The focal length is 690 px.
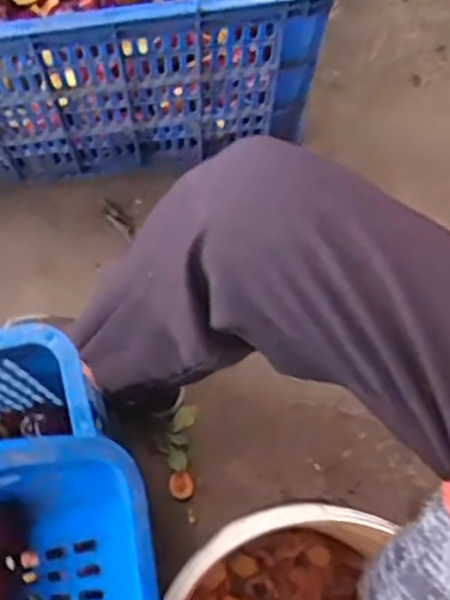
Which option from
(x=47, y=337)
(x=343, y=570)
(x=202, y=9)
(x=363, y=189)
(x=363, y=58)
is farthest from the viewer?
(x=363, y=58)

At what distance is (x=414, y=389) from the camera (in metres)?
0.44

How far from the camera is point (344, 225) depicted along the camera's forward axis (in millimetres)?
428

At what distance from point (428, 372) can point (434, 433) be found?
38mm

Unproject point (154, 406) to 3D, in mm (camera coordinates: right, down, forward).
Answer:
(-85, 125, 812)

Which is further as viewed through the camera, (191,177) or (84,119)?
(84,119)

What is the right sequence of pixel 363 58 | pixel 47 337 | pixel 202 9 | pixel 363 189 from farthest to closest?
pixel 363 58
pixel 202 9
pixel 47 337
pixel 363 189

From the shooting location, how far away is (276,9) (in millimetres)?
657

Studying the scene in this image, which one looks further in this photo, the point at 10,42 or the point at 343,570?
the point at 343,570

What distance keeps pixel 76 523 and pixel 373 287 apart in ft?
0.87

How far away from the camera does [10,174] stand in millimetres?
894

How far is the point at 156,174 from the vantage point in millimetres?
942

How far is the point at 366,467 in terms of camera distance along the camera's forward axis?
2.694ft

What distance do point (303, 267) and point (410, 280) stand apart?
0.07 meters

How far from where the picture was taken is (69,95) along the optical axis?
0.76 meters

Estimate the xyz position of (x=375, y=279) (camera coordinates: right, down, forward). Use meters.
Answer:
(0.092, -0.013, 0.432)

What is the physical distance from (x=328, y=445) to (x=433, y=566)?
427 millimetres

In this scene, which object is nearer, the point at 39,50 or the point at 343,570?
the point at 39,50

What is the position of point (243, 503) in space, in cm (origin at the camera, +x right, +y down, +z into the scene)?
(2.0, 23.3, 80.6)

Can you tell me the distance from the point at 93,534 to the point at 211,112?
0.53 m

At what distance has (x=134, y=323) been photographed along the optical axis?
632 mm

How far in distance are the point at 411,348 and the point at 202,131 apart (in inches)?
20.18

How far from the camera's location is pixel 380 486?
2.688ft
